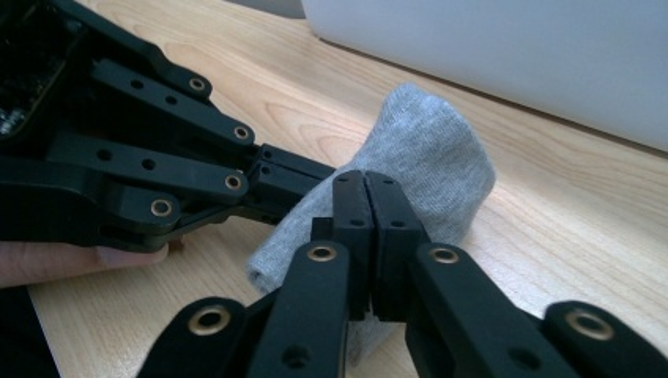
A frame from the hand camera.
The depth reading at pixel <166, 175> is 9 centimetres.
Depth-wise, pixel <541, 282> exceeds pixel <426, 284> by 5 centimetres.
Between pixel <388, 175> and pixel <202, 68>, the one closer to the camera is pixel <388, 175>.
